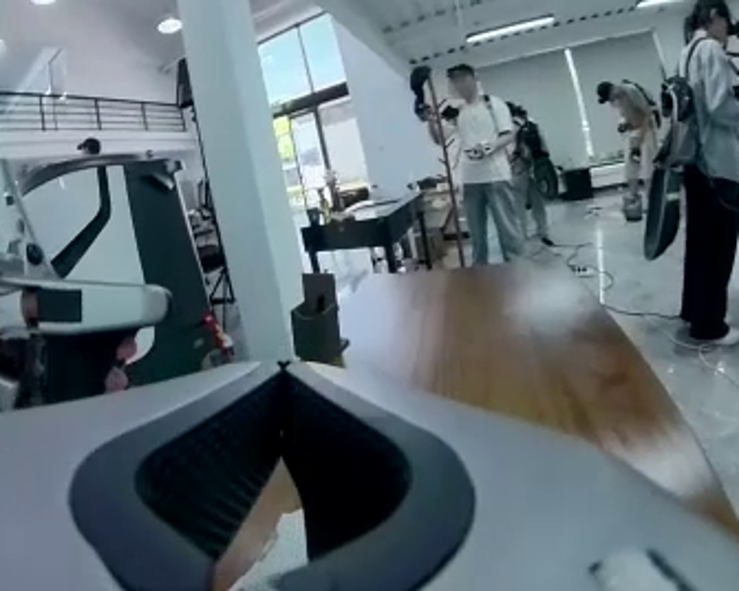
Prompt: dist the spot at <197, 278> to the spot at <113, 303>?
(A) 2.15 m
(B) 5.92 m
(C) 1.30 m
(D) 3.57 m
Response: C

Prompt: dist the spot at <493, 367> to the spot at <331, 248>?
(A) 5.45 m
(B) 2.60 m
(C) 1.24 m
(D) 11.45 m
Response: C

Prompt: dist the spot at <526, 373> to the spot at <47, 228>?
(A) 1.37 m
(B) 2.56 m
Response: A

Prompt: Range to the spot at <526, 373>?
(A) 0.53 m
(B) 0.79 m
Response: A

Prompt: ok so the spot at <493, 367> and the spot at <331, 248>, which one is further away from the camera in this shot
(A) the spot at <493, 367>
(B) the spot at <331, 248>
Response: B

